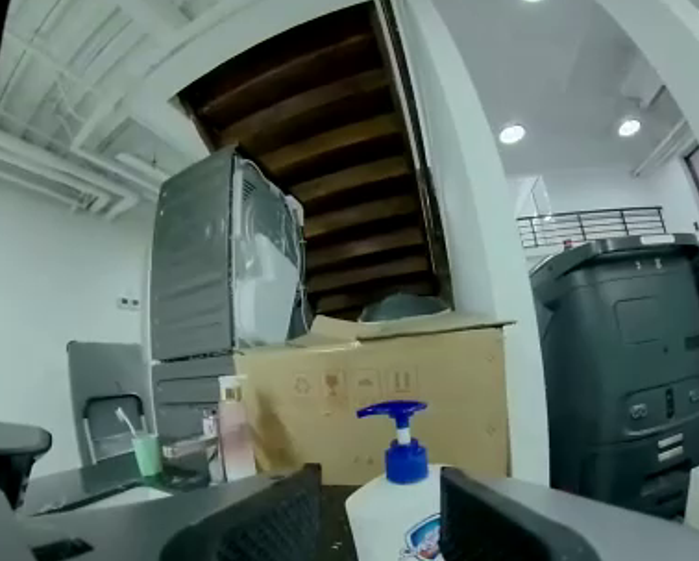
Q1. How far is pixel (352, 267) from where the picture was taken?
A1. 2.53 meters

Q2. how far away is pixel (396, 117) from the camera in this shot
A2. 1.65 meters

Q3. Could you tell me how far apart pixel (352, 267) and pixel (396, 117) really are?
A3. 1.29 meters

